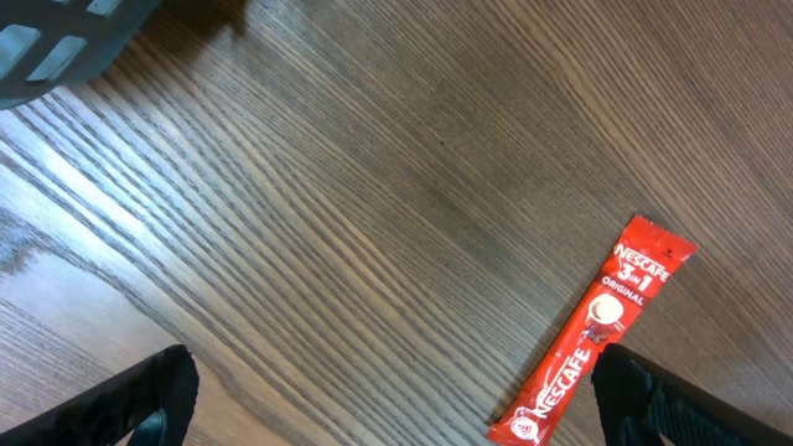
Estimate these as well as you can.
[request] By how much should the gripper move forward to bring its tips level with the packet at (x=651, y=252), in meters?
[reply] 0.117 m.
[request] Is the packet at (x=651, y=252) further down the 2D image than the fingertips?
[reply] No.
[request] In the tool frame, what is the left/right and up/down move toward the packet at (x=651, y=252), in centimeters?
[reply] 13.7 cm right; 3.7 cm down.
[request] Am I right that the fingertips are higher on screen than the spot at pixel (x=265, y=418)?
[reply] Yes.
